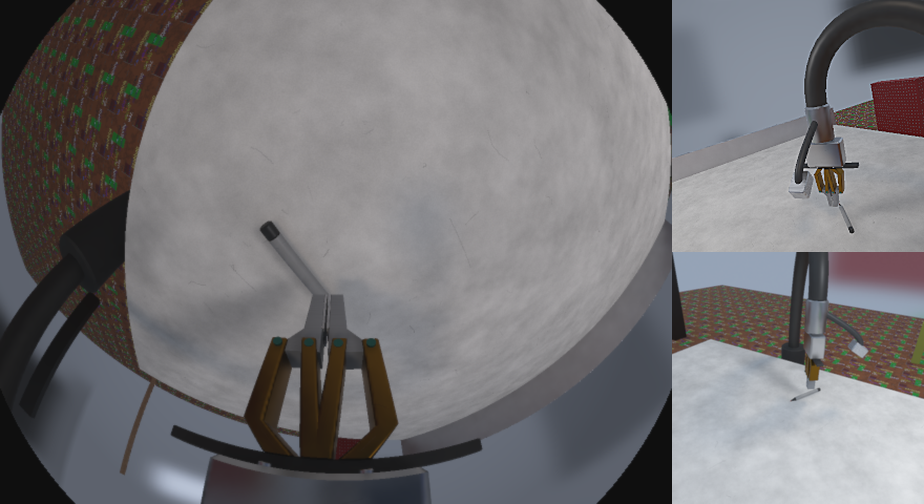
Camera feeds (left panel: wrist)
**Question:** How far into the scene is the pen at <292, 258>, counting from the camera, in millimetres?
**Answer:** 150 millimetres

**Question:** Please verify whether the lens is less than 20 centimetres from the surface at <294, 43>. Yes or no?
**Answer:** yes

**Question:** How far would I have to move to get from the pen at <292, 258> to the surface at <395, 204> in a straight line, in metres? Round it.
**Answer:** 0.08 metres

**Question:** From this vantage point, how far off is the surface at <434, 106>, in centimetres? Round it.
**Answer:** 10 centimetres

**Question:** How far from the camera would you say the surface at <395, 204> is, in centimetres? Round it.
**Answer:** 14 centimetres

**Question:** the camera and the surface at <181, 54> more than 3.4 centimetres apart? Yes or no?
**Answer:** yes

